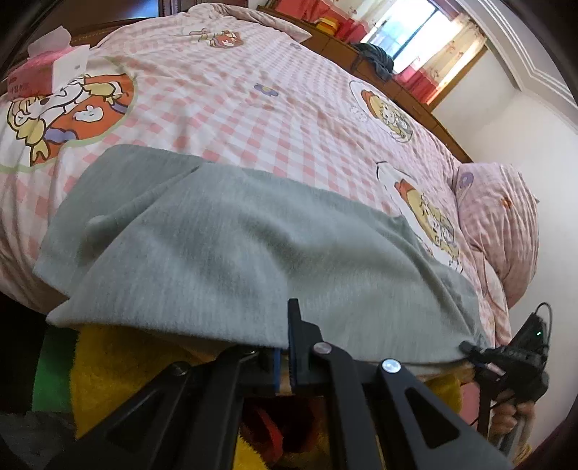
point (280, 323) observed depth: 0.09 m.
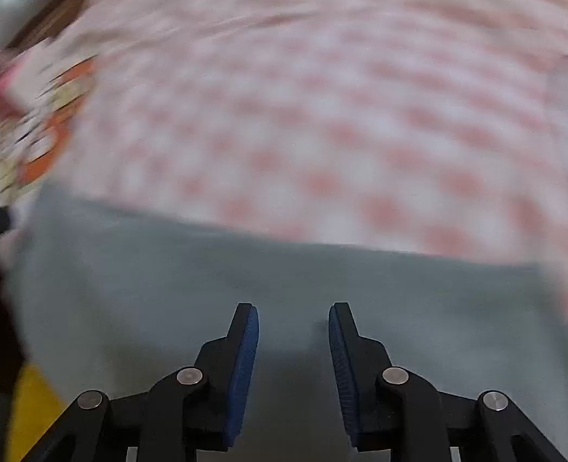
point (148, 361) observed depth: 0.16 m.
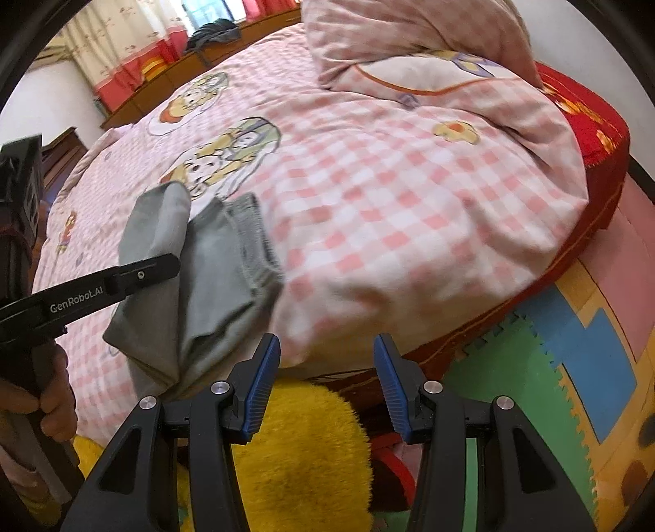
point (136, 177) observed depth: 0.50 m.
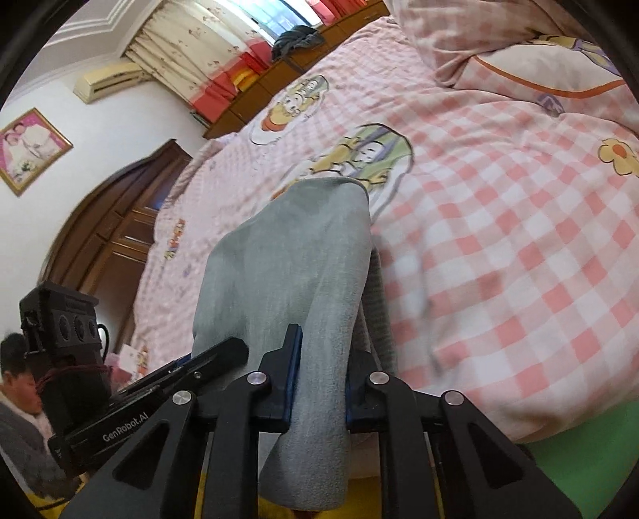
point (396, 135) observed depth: 0.28 m.
